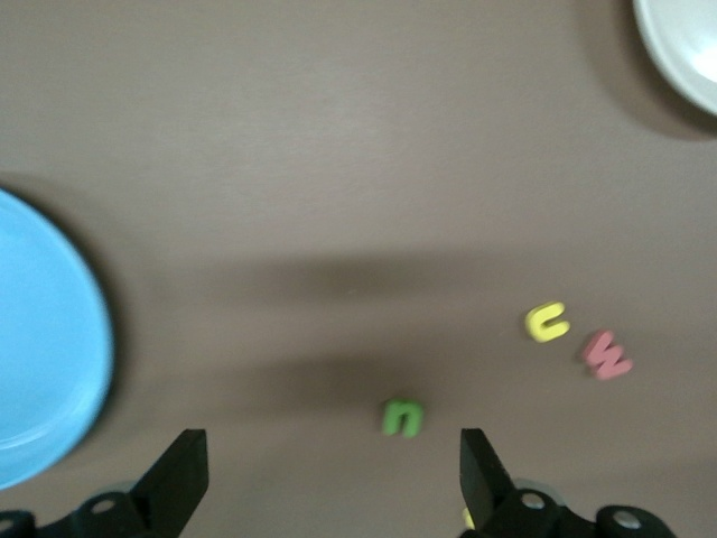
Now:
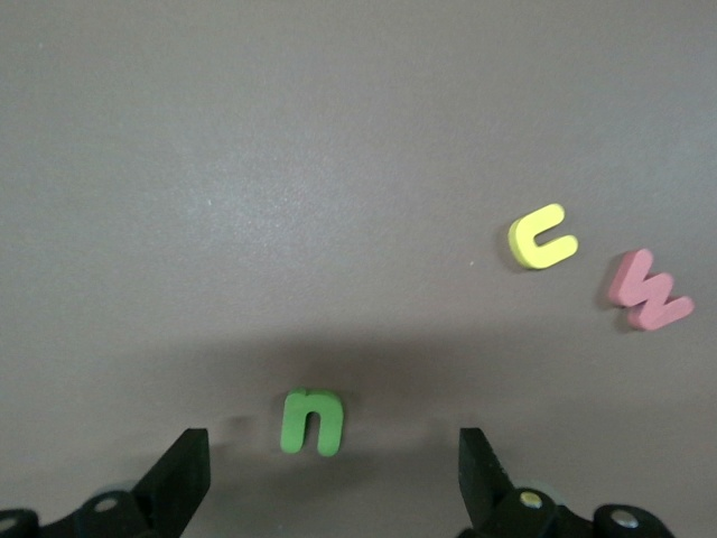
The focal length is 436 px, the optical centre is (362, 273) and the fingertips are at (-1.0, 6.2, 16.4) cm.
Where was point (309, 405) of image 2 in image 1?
[403, 409]
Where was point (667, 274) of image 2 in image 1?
[620, 345]
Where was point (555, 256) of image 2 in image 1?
[554, 334]
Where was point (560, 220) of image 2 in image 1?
[561, 312]
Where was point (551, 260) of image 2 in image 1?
[551, 336]
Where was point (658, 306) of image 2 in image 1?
[610, 365]
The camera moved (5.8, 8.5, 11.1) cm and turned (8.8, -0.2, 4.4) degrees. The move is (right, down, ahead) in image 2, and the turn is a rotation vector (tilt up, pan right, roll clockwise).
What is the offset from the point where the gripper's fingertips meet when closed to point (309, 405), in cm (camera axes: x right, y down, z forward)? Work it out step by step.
Match in image 1: (403, 409)
Lens distortion: small
Without the rotation = (403, 409) rotated by (-8.8, 0.2, -4.4) degrees = (421, 483)
Disparity in x = 421 - 309 = 112 px
Pixels from centre = 421 - 362 = 59 px
Depth = (focal length × move right - pixels from centre × move ahead) / disparity = (436 × 5.8 - 59 × 11.1) / 112 = (2528.8 - 654.9) / 112 = 1873.9 / 112 = 16.7 cm
Right of the camera = (x - centre x) × depth / focal length = (309 - 362) × 16.7 / 436 = -2.0 cm
Down from the camera = (y - centre y) × depth / focal length = (405 - 273) × 16.7 / 436 = 5.1 cm
From the fingertips = (right, down, depth) - fingertips = (-2.0, 5.1, 16.7) - (-1.0, 6.2, 16.4) = (-1.0, -1.1, 0.3) cm
Between the fingers? maybe
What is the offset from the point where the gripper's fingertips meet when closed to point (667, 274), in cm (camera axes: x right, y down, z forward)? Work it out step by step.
Match in image 1: (620, 345)
Lens distortion: small
Without the rotation = (620, 345) rotated by (-8.8, 0.2, -4.4) degrees = (639, 395)
Disparity in y = 395 - 274 = 121 px
Pixels from centre = 395 - 273 = 122 px
Depth = (focal length × move down - pixels from centre × move ahead) / disparity = (436 × 8.5 - 122 × 11.1) / 121 = (3706 - 1354.2) / 121 = 2351.8 / 121 = 19.4 cm
Right of the camera ≈ 13.7 cm
Down from the camera ≈ 0.0 cm
From the fingertips = (right, down, depth) - fingertips = (13.7, 0.0, 19.4) - (-1.0, 6.2, 16.4) = (14.7, -6.2, 3.0) cm
Between the fingers? no
